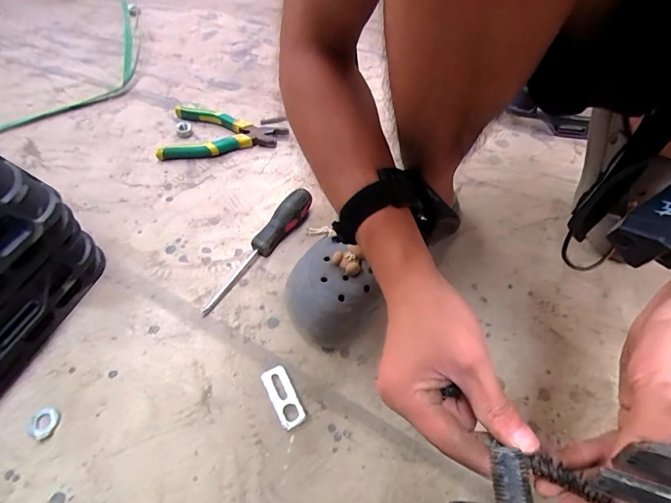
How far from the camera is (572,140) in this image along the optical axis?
2.037 feet

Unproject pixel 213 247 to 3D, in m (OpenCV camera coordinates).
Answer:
(-0.151, -0.005, 0.460)

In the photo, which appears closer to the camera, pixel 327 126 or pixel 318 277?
pixel 327 126

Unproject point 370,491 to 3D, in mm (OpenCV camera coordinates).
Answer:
(31, 207, 322)

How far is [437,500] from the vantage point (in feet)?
1.06

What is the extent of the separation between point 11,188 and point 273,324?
25.7 cm

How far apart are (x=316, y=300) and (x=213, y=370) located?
0.13 metres

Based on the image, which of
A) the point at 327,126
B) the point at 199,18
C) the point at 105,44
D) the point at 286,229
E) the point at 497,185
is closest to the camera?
the point at 327,126

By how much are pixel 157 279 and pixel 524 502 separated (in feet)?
1.33

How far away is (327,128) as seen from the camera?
0.30 meters

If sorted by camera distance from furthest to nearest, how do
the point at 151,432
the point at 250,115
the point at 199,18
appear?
the point at 199,18 → the point at 250,115 → the point at 151,432

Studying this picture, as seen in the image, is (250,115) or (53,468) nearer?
(53,468)

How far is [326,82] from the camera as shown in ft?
0.96

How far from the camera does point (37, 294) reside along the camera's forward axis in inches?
13.84

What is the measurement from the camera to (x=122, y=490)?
0.31 m

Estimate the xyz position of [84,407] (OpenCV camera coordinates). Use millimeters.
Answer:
(-234, 145, 348)

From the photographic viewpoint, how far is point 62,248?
0.36 m

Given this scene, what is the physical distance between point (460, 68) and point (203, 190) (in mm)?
397

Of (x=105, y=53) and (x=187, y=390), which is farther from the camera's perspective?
(x=105, y=53)

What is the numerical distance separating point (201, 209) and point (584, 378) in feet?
1.61

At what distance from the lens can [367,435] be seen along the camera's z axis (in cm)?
34.7

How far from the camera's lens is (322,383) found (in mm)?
371

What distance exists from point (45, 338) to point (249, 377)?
0.688ft
